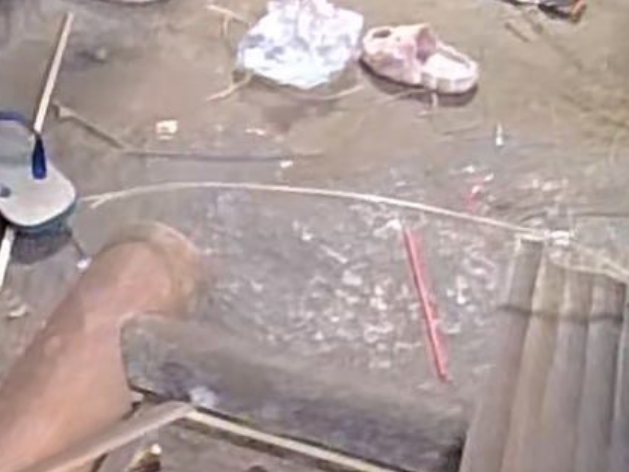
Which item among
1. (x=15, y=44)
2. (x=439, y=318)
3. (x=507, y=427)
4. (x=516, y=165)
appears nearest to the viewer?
(x=507, y=427)

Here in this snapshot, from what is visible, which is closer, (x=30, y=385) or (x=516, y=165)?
(x=30, y=385)

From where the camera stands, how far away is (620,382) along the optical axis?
674 mm

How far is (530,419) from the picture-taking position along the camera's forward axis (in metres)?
0.652

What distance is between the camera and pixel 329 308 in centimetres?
120.1

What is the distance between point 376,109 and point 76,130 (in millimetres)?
401

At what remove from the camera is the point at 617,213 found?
132.3 centimetres

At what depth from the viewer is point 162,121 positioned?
142.9 cm

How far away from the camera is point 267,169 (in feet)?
4.371

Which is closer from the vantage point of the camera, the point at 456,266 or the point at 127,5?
the point at 456,266

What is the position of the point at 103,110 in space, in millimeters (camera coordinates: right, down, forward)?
(-286, -170, 1455)

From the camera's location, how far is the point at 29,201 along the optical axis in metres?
1.275

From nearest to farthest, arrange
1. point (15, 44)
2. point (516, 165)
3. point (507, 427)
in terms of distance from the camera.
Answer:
point (507, 427) → point (516, 165) → point (15, 44)

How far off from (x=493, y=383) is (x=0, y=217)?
0.776m

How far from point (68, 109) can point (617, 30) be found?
807 mm

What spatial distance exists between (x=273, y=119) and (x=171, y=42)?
21.8cm

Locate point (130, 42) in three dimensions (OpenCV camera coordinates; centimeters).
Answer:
(-27.0, -28.4, 157.0)

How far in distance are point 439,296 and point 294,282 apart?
165 millimetres

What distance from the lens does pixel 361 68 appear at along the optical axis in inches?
58.66

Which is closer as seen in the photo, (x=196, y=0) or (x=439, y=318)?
(x=439, y=318)

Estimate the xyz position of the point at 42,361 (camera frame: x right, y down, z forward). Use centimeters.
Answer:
(-16.7, 7.6, 67.1)

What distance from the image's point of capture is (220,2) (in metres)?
1.597

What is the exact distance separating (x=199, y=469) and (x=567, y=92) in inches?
29.71
